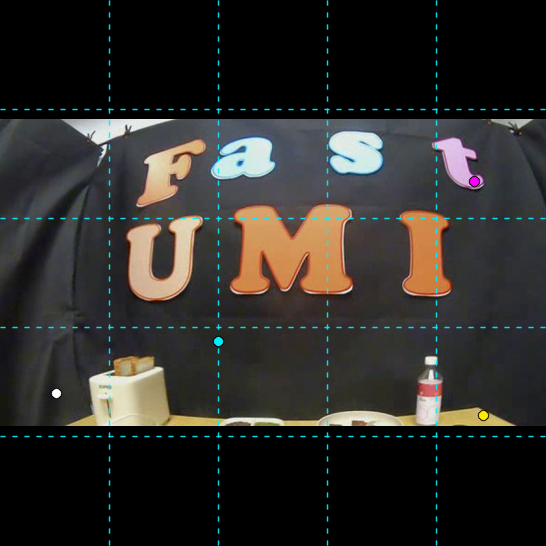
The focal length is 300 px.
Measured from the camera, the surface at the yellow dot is 23.4 in away.
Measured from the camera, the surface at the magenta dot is 36.0 in away.
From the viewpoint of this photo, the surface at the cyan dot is 34.2 in away.
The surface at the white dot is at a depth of 30.8 in.
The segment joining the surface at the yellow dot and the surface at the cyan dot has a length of 32.1 in.
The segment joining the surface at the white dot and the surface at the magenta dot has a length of 68.0 in.
